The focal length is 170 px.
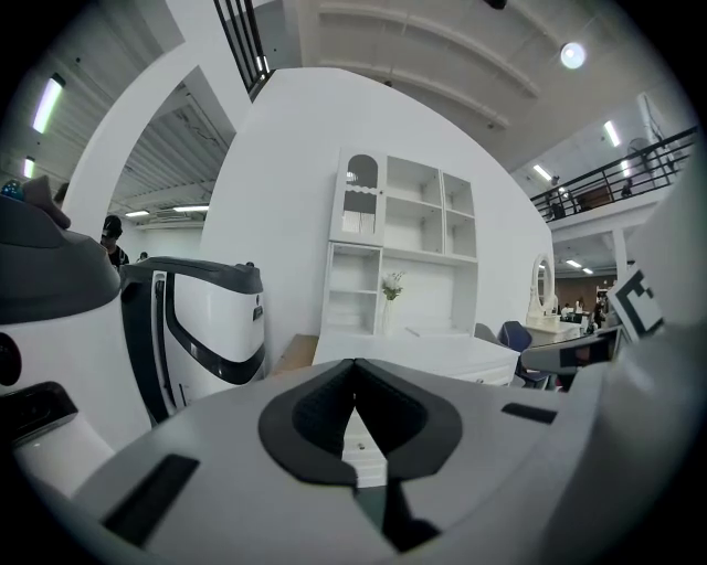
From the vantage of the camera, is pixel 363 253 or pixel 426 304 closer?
pixel 363 253

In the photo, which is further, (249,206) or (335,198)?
(249,206)

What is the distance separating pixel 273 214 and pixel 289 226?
16.0cm

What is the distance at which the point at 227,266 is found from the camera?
1.906 feet

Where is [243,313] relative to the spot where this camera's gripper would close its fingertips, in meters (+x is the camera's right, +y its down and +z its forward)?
(-0.452, 0.083, 0.496)

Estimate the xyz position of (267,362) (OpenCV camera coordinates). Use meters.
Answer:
(-0.598, 0.582, 1.040)

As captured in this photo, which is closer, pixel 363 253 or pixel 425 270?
pixel 363 253

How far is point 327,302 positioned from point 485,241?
147.9 centimetres

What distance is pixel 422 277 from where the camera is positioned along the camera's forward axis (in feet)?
3.92

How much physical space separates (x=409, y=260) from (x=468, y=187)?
76.1cm

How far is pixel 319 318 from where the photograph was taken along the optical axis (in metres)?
1.09

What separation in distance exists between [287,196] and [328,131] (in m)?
0.71

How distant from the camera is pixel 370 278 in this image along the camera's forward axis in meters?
1.04

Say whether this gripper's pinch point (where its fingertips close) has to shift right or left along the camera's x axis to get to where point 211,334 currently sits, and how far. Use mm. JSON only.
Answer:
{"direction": "left", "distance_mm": 513}

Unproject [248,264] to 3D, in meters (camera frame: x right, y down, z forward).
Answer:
(-0.513, -0.080, 0.742)

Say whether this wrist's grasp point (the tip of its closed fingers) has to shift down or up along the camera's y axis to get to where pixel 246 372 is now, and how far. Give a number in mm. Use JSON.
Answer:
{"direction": "down", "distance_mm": 340}

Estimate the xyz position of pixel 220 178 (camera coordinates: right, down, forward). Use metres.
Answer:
(-1.090, -0.848, 1.036)

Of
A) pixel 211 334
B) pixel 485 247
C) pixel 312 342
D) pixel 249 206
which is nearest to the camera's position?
pixel 211 334

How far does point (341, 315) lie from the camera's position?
1.10m

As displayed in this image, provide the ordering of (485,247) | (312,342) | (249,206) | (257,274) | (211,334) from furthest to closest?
(485,247)
(249,206)
(312,342)
(257,274)
(211,334)

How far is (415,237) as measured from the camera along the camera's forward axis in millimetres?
1187

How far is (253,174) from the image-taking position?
106.1cm

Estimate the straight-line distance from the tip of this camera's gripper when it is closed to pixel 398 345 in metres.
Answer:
0.75

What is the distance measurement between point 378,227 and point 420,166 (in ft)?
2.00

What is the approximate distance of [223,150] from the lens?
4.307 feet

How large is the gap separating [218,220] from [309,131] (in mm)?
1041

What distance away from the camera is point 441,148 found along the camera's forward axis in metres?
1.25
